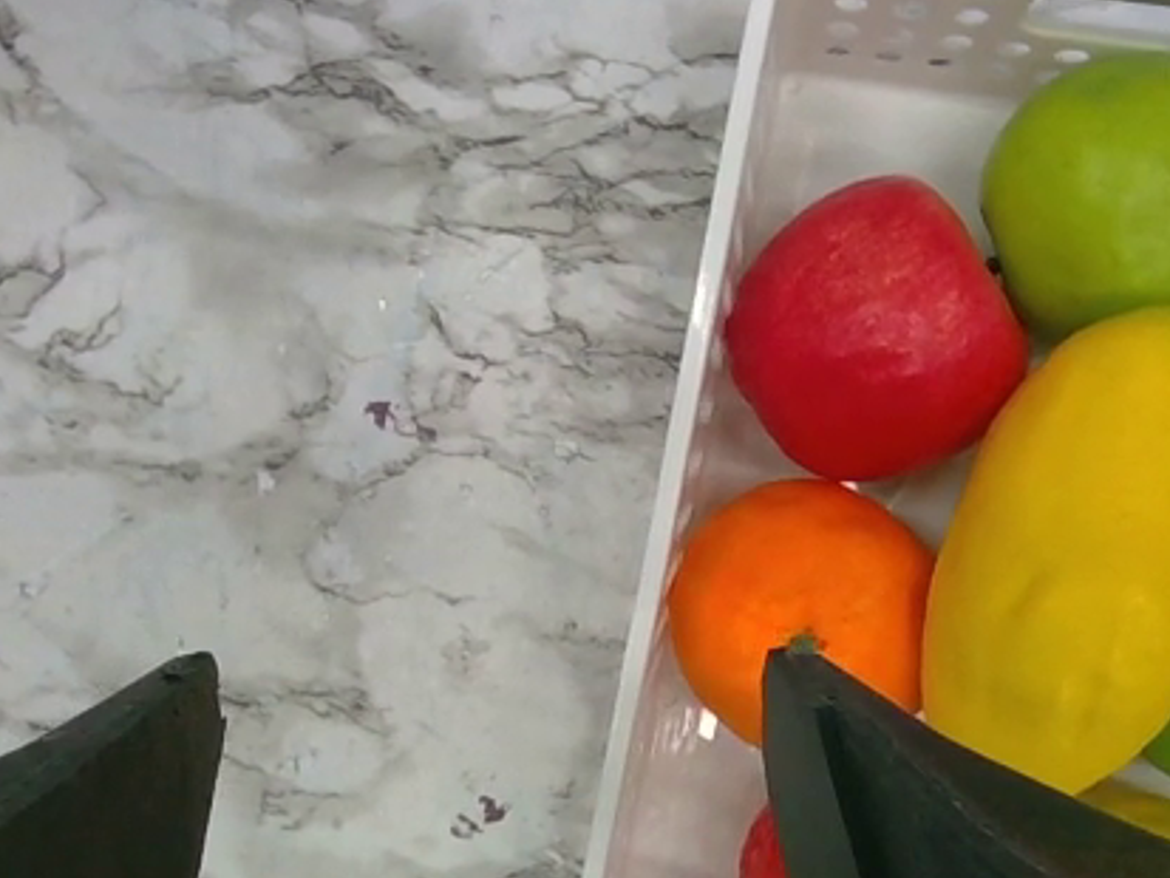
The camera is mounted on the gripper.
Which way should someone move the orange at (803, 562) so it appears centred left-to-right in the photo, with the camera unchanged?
Left.
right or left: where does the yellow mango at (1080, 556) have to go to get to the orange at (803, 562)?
Left.
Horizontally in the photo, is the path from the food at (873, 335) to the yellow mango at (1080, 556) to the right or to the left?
Right.
